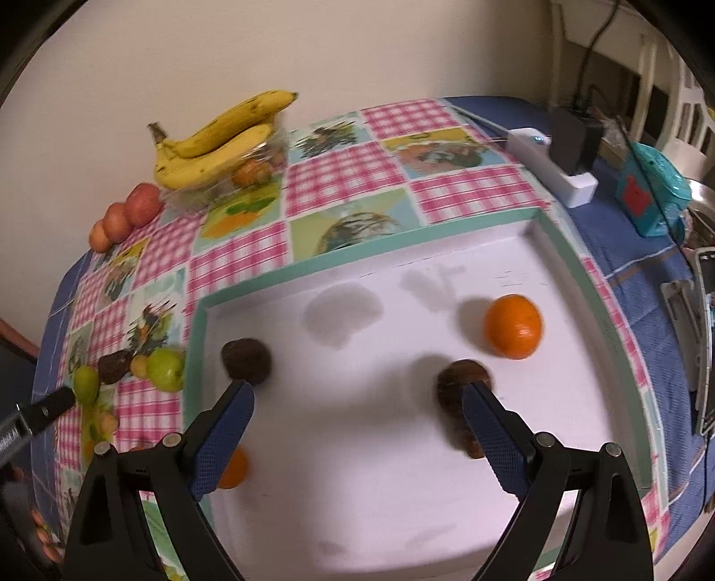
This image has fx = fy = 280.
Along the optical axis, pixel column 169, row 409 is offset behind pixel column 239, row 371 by twenty-seven millimetres.
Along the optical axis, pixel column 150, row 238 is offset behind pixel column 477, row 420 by two hundred forty-two millimetres.
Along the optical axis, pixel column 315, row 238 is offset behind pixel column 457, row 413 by one hundred seven millimetres.
